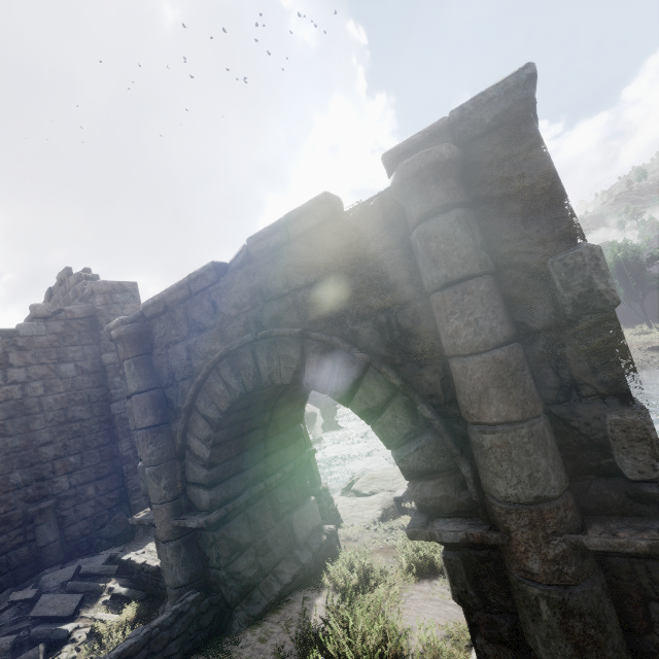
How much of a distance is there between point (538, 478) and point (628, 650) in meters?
1.51

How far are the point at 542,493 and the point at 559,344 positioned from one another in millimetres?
1221

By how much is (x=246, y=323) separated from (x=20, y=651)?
6974mm

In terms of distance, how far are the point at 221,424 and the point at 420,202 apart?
4.22 metres

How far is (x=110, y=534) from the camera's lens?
884cm

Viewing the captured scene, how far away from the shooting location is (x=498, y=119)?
2857mm

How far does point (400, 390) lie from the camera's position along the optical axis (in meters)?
3.54

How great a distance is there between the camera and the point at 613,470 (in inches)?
104

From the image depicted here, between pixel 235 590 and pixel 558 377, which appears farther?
pixel 235 590

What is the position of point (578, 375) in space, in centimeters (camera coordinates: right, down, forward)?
(206, 38, 273)

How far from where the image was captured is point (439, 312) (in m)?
3.06

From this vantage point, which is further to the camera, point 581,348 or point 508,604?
point 508,604

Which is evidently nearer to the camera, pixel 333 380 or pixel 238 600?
pixel 333 380

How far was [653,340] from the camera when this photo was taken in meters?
26.4

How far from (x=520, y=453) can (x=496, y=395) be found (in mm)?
487

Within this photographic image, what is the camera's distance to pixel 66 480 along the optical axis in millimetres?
8492

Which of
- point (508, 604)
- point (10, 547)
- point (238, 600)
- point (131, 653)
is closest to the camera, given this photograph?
point (508, 604)

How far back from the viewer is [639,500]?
257cm

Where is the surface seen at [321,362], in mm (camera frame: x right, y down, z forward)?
(-94, 407, 4012)

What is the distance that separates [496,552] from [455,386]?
5.40ft

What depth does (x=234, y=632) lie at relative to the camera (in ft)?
16.5

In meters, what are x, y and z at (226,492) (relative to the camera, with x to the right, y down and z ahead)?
(-1.75, 2.75, 5.56)

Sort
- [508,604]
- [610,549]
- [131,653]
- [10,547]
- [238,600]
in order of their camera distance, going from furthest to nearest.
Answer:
[10,547] → [238,600] → [131,653] → [508,604] → [610,549]
